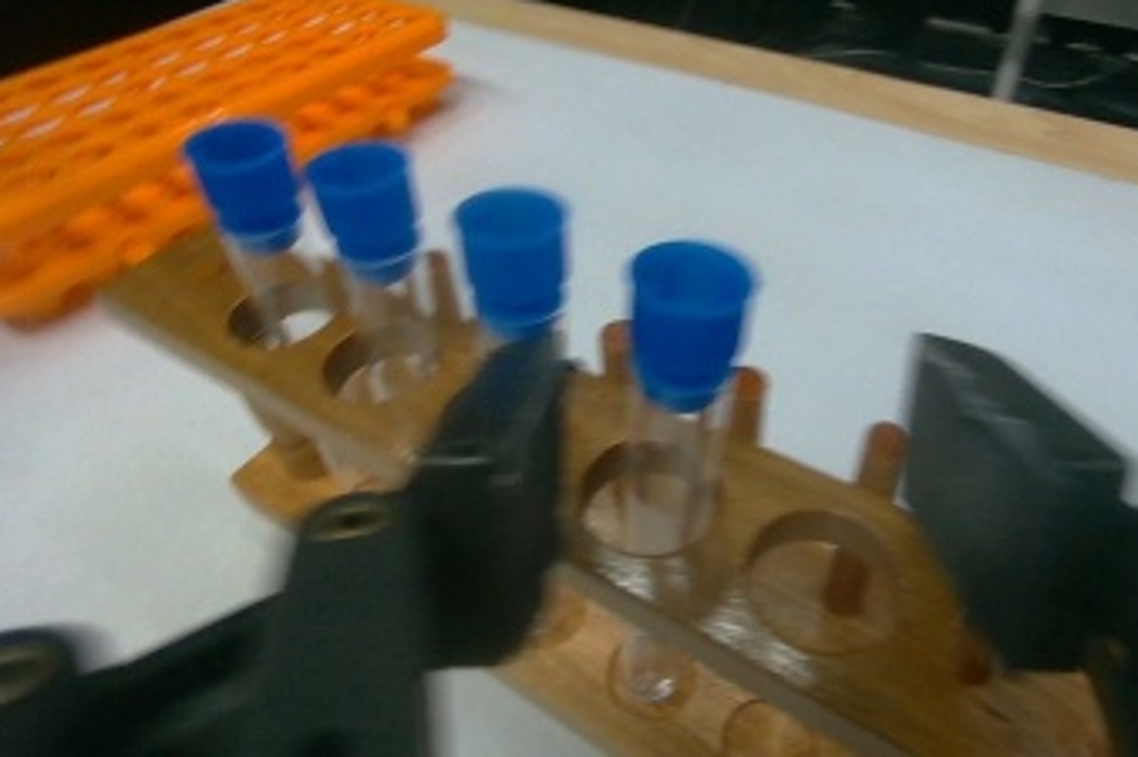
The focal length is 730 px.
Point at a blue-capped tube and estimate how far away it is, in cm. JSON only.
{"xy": [513, 220], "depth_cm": 10.6}
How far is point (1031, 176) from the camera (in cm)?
33.5
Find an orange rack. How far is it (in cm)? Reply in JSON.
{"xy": [75, 200], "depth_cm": 26.8}
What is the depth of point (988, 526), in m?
0.076
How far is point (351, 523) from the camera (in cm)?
6.7
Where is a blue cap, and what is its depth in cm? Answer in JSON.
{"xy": [691, 277], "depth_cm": 8.2}
